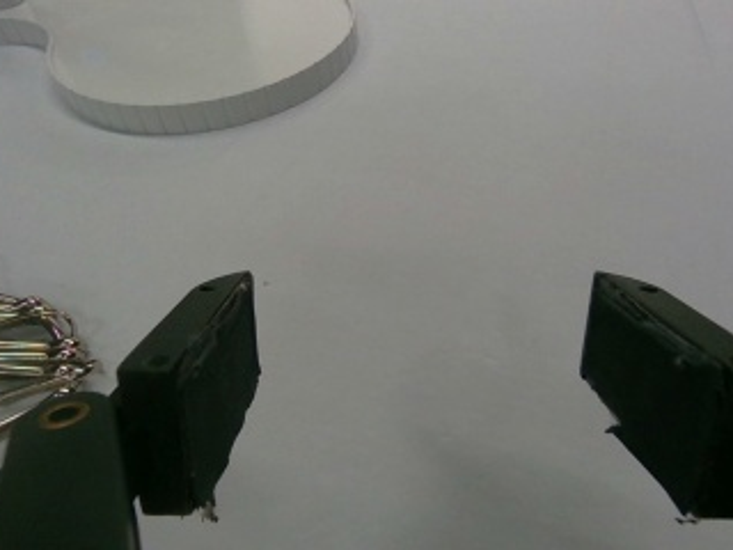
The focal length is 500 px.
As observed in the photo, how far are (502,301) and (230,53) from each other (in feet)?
0.632

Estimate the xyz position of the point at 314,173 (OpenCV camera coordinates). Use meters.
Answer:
(-0.022, -0.044, 0.214)

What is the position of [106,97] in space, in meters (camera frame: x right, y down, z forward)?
(-0.122, -0.084, 0.236)

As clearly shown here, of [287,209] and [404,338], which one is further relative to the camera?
[287,209]

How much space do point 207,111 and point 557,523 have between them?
21.4 cm

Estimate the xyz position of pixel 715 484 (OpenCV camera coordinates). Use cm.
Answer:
(4.6, 2.8, 6.5)

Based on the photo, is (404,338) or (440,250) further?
(440,250)

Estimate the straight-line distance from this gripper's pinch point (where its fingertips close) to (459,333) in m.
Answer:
0.054

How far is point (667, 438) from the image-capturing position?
0.232ft

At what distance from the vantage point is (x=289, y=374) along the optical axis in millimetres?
155

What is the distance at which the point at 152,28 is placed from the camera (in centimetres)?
28.1

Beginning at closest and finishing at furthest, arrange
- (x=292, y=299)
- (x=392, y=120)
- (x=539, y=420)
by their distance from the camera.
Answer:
(x=539, y=420), (x=292, y=299), (x=392, y=120)

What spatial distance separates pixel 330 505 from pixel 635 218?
0.151 m

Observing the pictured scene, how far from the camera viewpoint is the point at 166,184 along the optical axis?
214mm

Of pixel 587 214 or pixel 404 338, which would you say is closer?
pixel 404 338

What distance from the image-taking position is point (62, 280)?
18.3 cm

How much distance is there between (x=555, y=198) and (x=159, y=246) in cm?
15.6

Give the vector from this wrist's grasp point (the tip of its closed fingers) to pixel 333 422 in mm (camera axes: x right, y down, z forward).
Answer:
(-21, 36, 32)

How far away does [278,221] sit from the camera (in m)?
0.197

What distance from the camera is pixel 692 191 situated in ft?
0.644

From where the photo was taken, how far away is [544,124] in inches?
8.96

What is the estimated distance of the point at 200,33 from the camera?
27.5 cm

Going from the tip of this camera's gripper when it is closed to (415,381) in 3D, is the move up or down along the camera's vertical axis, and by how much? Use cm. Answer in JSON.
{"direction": "down", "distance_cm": 2.6}

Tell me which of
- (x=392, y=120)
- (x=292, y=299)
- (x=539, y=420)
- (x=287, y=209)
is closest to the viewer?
(x=539, y=420)

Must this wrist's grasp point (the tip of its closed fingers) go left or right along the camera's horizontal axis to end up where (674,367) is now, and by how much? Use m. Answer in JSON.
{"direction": "right", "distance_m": 0.032}

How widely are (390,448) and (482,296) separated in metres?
0.061

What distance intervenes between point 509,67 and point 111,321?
0.224m
